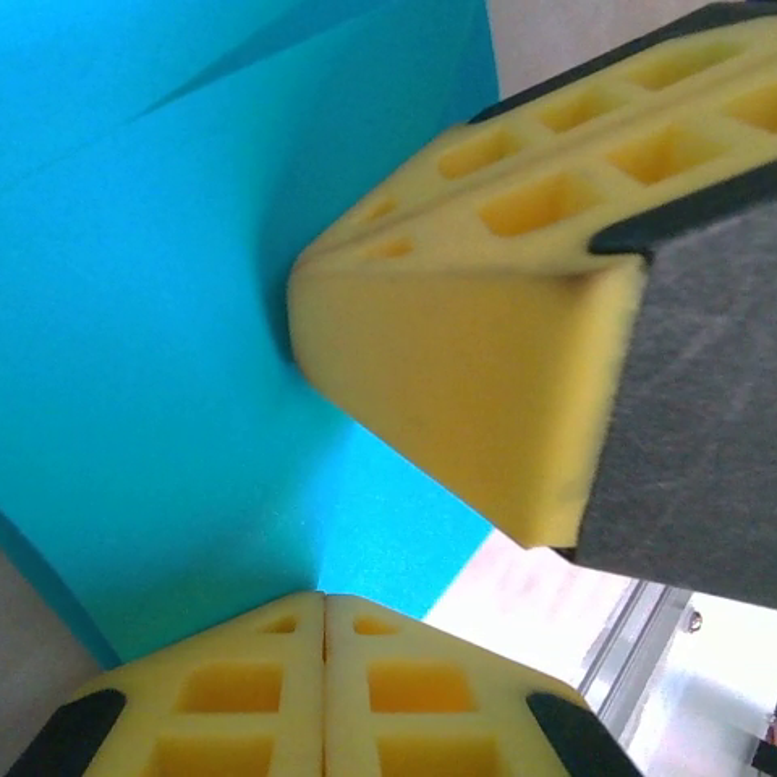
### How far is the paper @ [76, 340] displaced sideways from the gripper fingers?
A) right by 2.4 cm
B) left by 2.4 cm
B)

